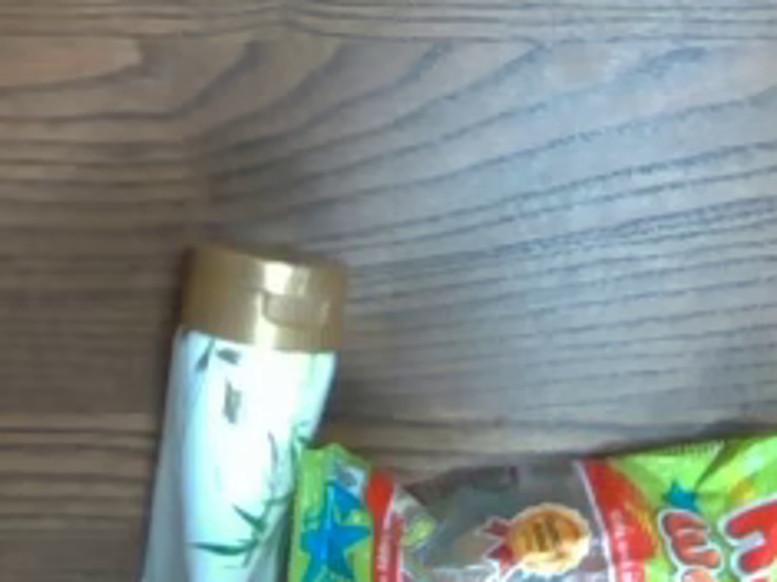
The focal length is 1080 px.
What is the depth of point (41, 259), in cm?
35.0
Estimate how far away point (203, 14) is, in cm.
35.6
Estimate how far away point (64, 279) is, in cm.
35.0
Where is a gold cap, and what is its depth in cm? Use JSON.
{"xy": [266, 295], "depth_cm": 30.3}
